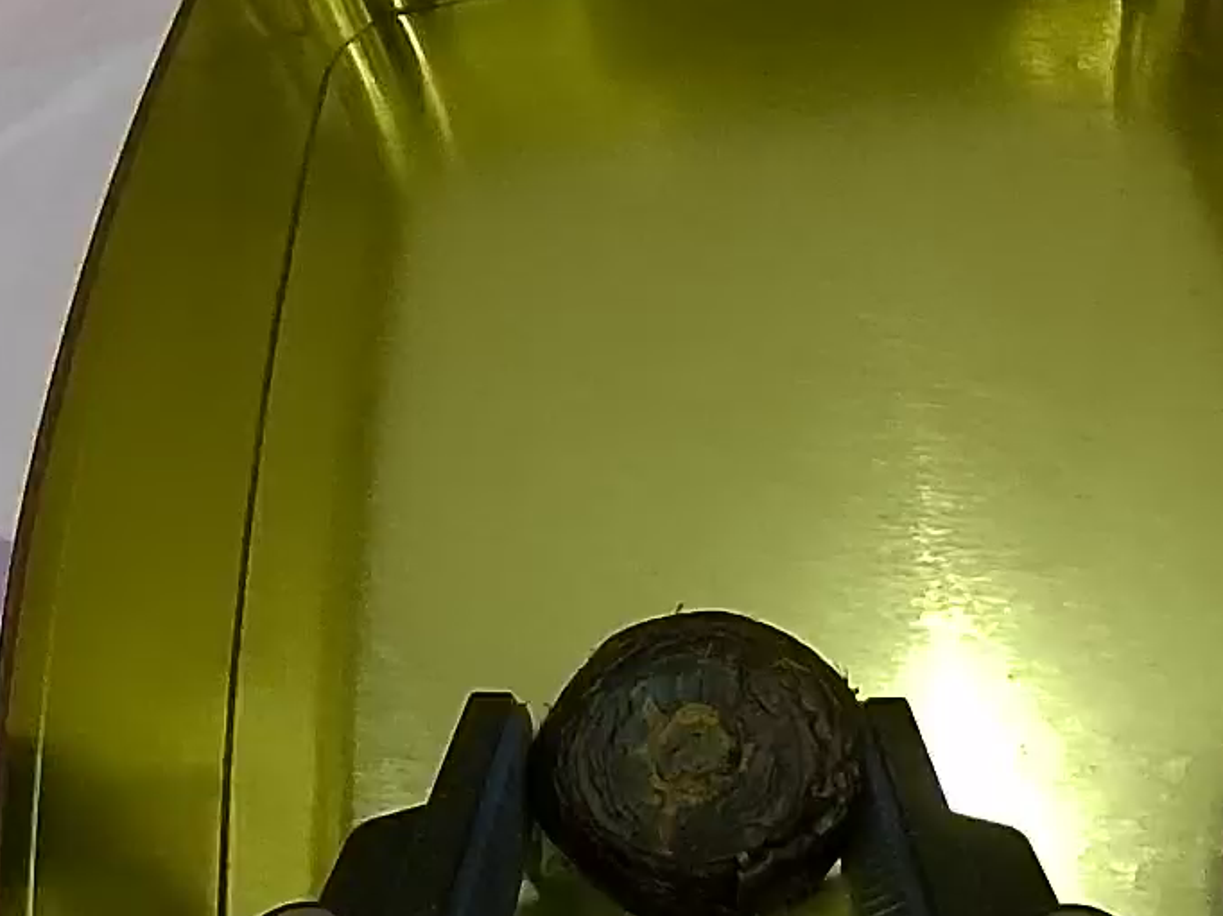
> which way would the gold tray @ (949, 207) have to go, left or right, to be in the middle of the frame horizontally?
Left.
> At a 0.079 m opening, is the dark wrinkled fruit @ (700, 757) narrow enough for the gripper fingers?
Yes.
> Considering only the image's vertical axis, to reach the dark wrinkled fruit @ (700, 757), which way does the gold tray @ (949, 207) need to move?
Down.
